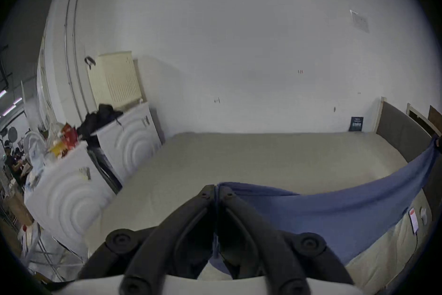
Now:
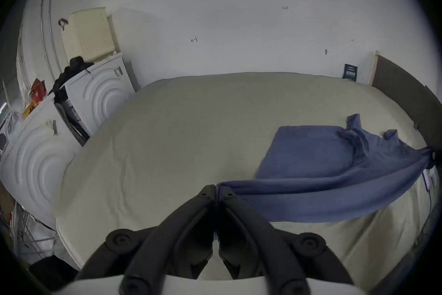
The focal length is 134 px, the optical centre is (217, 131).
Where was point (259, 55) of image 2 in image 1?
[274, 118]
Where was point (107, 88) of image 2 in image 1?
[136, 138]
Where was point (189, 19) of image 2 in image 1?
[213, 81]
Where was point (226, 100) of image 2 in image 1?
[246, 172]
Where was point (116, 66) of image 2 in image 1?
[143, 116]
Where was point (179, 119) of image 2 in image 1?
hidden
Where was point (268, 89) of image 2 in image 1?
[281, 160]
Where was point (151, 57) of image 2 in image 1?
[177, 110]
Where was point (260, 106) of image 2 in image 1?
[273, 182]
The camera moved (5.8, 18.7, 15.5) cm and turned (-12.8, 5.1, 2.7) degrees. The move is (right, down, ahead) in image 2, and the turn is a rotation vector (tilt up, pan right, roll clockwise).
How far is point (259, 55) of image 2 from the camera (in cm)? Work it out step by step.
Match in image 1: (274, 118)
Lens distortion: too large to triangulate
Depth by eye: about 80.5 cm
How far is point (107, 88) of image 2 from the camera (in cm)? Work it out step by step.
Match in image 1: (136, 138)
Lens distortion: too large to triangulate
Depth by eye: about 69.4 cm
